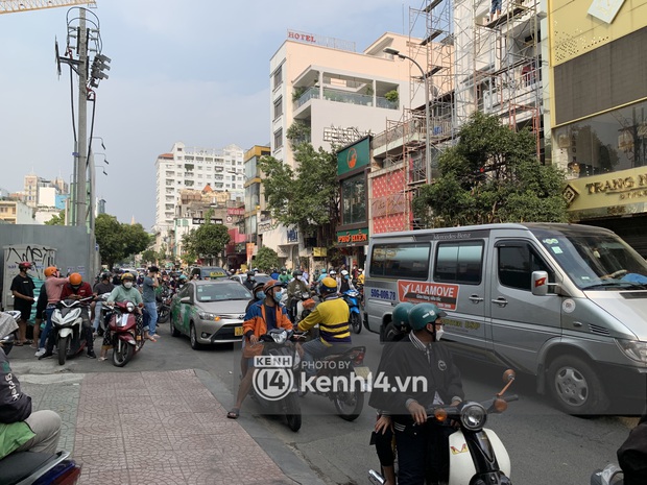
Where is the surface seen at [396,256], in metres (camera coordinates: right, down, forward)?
(1.42, 0.27, 9.45)

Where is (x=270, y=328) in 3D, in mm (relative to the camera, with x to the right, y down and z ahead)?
(-646, 1050, 5918)

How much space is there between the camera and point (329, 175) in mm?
34062

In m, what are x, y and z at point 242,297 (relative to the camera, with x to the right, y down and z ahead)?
(-1.84, 1.26, 10.98)

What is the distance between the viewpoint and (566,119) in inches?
655

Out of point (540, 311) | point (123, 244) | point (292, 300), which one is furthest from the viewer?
point (123, 244)

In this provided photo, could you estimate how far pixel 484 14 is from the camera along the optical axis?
24688 millimetres

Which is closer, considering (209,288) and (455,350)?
(455,350)

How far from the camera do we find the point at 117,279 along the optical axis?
12.0 m

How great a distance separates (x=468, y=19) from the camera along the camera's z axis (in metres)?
26.1

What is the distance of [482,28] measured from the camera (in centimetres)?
2486

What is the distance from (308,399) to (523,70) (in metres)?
18.9

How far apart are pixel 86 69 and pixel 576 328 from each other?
1553 centimetres

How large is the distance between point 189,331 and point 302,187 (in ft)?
80.6

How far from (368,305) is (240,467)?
6201 millimetres

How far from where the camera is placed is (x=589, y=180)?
15844 millimetres

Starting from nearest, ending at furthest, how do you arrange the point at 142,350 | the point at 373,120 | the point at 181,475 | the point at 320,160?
1. the point at 181,475
2. the point at 142,350
3. the point at 320,160
4. the point at 373,120

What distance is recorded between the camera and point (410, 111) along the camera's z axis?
25984 millimetres

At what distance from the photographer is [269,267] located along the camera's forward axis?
40.9 m

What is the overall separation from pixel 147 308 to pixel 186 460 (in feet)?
25.5

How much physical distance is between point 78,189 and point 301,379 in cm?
1208

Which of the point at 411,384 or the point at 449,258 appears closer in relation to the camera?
the point at 411,384

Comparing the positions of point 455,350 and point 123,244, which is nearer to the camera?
point 455,350
